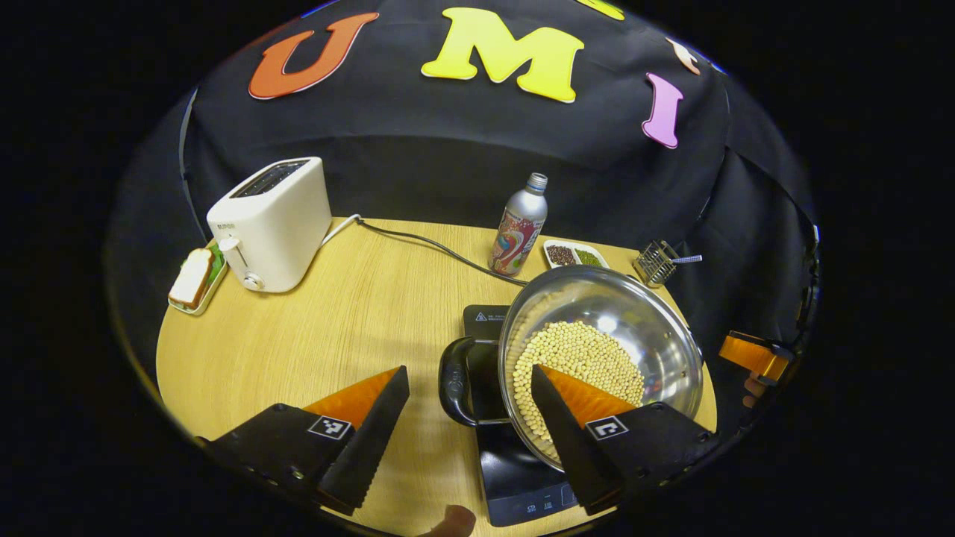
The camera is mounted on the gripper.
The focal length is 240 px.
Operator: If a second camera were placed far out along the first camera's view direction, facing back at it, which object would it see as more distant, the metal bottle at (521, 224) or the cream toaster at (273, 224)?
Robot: the cream toaster
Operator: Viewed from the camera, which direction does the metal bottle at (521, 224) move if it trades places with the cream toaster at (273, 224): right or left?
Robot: left
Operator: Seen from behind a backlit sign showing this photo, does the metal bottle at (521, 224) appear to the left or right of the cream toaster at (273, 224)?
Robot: left
